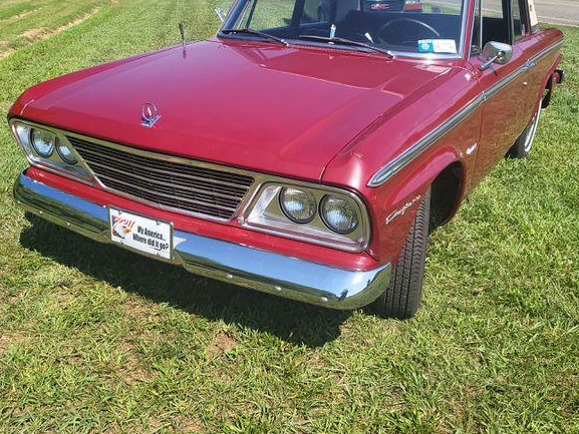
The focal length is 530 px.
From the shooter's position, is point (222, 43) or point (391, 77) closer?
point (391, 77)

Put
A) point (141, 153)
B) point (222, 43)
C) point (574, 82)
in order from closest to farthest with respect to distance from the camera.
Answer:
point (141, 153), point (222, 43), point (574, 82)

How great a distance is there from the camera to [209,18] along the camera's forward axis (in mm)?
13564

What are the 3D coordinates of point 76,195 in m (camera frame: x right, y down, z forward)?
(-1.00, -0.10, 2.43)

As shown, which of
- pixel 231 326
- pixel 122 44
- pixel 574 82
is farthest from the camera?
pixel 122 44

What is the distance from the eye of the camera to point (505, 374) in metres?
2.39

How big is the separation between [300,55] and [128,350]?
1.77 m

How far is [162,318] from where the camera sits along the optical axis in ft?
8.41

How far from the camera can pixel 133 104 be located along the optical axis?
7.61 ft

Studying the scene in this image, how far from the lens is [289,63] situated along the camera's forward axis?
9.13 ft

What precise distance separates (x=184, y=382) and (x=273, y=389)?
364 millimetres

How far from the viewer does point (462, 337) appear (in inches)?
102

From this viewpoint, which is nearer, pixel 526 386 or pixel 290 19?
pixel 526 386

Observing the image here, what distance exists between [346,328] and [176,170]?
112cm

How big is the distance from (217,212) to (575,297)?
197 cm

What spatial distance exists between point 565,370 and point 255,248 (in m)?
1.44

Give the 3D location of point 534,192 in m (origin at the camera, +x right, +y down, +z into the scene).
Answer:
(1.81, -0.19, 4.12)

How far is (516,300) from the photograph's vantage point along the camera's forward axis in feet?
9.41

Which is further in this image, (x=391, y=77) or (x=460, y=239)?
(x=460, y=239)

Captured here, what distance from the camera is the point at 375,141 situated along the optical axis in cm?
200

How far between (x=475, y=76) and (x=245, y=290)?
163 centimetres

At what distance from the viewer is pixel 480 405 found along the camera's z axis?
2224 millimetres

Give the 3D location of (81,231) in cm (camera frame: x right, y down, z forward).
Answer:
(-97, 6, 243)
